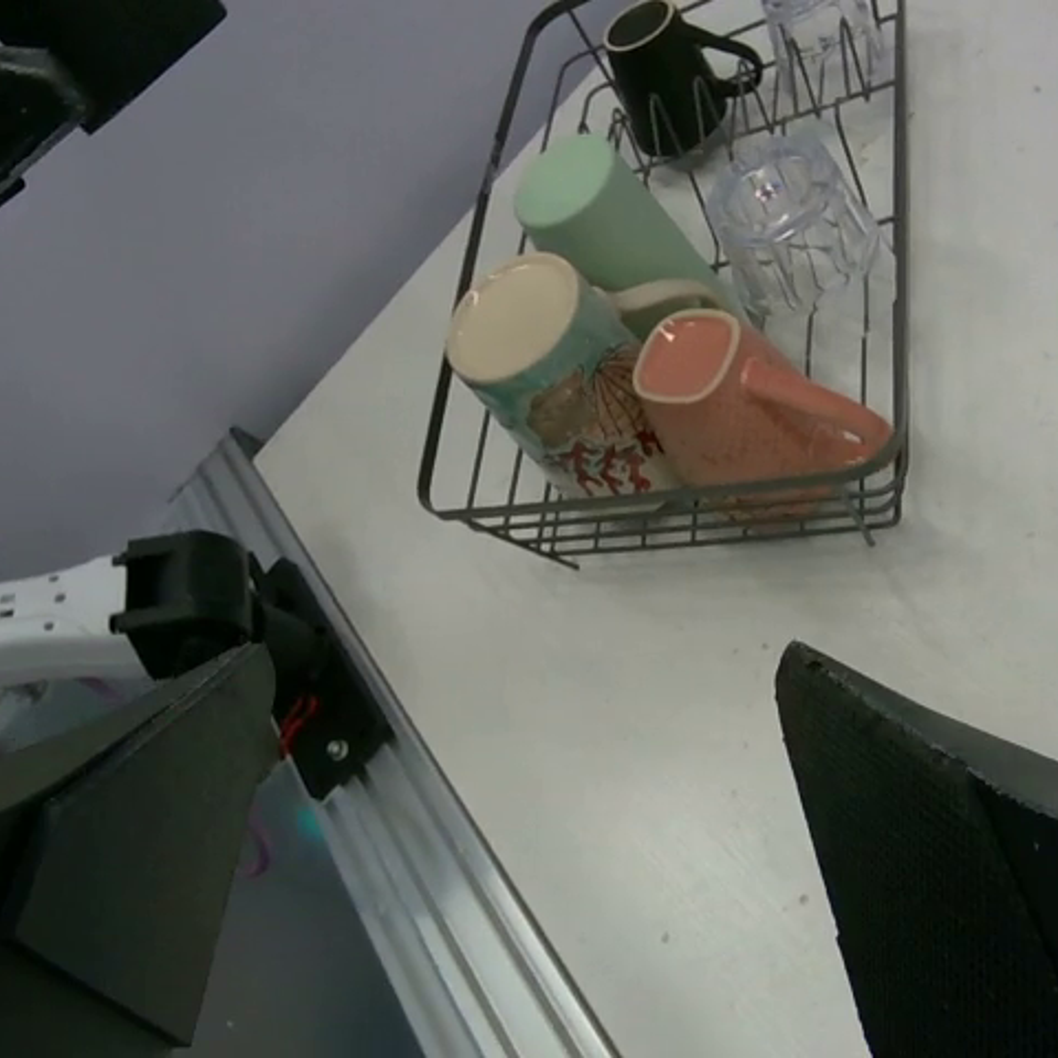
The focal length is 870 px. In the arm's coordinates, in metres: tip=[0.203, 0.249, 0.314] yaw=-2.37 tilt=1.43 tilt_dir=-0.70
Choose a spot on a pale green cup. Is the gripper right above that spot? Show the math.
Pale green cup: at (585, 210)
Going straight down, the gripper lands at: (907, 882)
Offset right in the image ≈ -0.059 m
Offset up in the image ≈ 0.303 m
Image right, in the arm's axes = (cos(yaw), sin(yaw)) = (cos(-2.37), sin(-2.37)) = (-0.717, -0.697)
Image up, in the arm's axes = (-sin(yaw), cos(yaw)) = (0.697, -0.717)
Move = offset right * image right + offset up * image up = -0.059 * (-0.717, -0.697) + 0.303 * (0.697, -0.717) = (0.253, -0.176) m
Target = tip + move = (0.203, 0.249) + (0.253, -0.176) = (0.456, 0.073) m
Distance to move = sqrt(0.253^2 + (-0.176)^2) = 0.308 m
Lined up (within 0.02 m)? 0.308 >= 0.02, so no
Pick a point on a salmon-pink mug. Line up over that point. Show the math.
Salmon-pink mug: at (737, 417)
Going straight down, the gripper lands at: (907, 882)
Offset right in the image ≈ -0.011 m
Offset up in the image ≈ 0.179 m
Image right, in the arm's axes = (cos(yaw), sin(yaw)) = (cos(-2.37), sin(-2.37)) = (-0.717, -0.697)
Image up, in the arm's axes = (-sin(yaw), cos(yaw)) = (0.697, -0.717)
Move = offset right * image right + offset up * image up = -0.011 * (-0.717, -0.697) + 0.179 * (0.697, -0.717) = (0.133, -0.121) m
Target = tip + move = (0.203, 0.249) + (0.133, -0.121) = (0.336, 0.128) m
Distance to move = sqrt(0.133^2 + (-0.121)^2) = 0.180 m
Lined up before the move (within 0.02 m)? 0.180 >= 0.02, so no
